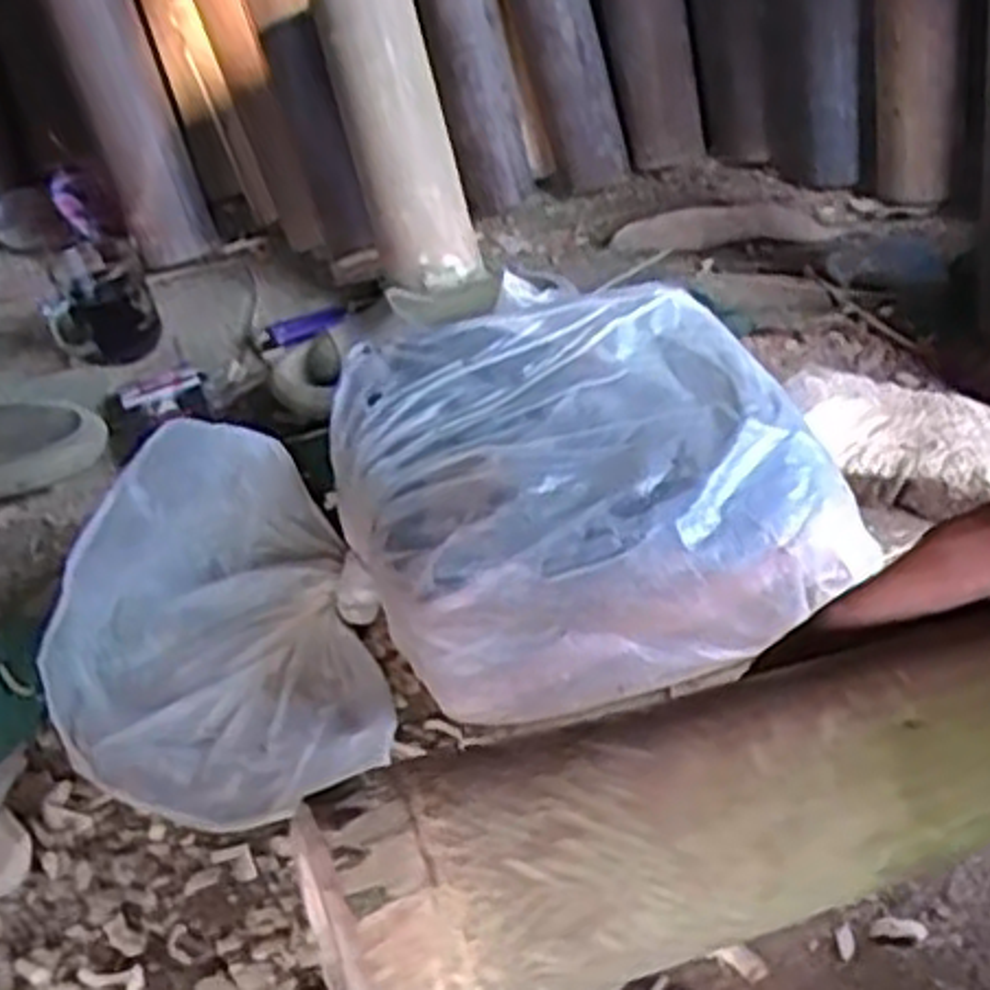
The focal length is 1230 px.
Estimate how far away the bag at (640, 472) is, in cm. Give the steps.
Edges: (381, 608), (800, 410)
Physical size ~ 29.0 cm
Size in the image = sqrt((800 - 381)**2 + (608 - 410)**2) = 463 px
Depth = focal length * physical size / size in the image = 1230 * 29.0 / 463 = 77.0 cm
